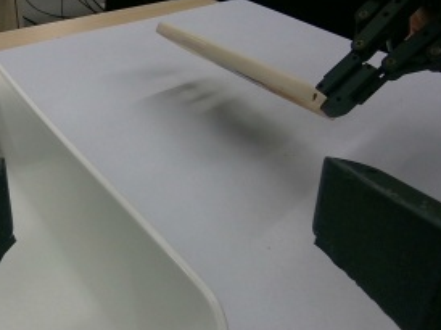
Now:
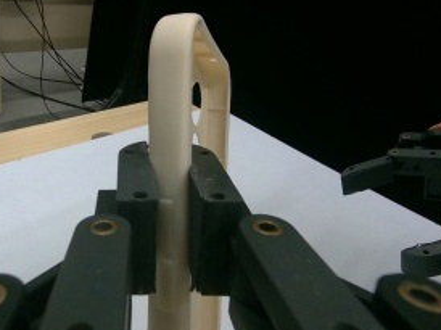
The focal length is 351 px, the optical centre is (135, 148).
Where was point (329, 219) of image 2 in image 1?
hidden
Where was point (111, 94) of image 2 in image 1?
hidden
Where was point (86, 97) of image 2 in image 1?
hidden
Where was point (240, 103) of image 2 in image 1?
hidden
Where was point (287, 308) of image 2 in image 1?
on the gripper
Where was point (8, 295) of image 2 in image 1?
on the gripper
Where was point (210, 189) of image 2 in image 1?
on the gripper
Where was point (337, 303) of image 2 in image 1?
on the gripper
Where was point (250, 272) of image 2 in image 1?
on the gripper
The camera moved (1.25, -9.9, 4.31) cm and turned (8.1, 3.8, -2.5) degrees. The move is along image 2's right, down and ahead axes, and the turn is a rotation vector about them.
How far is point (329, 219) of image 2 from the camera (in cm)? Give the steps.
Same point in image 1: hidden, so can't triangulate
Estimated depth ≈ 42.9 cm
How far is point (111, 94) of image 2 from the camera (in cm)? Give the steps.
Same point in image 1: hidden, so can't triangulate
Estimated depth ≈ 166.7 cm
